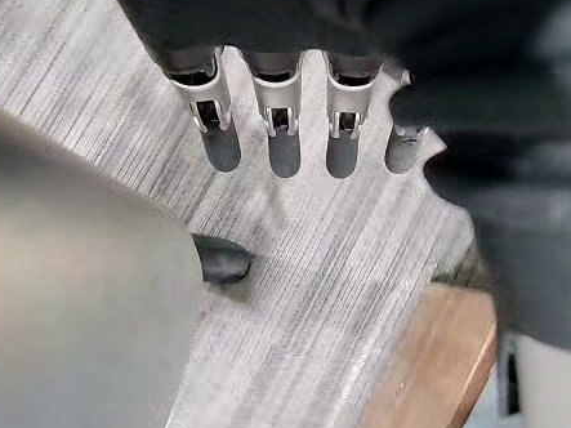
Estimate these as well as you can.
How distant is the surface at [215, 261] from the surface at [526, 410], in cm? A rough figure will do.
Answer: 46
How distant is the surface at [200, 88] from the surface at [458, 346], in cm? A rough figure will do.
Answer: 52
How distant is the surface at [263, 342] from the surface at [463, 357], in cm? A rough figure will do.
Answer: 29
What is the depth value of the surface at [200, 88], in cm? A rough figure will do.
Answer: 13
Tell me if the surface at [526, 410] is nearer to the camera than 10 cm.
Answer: Yes
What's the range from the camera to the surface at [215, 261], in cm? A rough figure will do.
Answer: 50
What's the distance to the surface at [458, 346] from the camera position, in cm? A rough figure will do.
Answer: 51
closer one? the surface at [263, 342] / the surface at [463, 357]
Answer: surface at [463, 357]
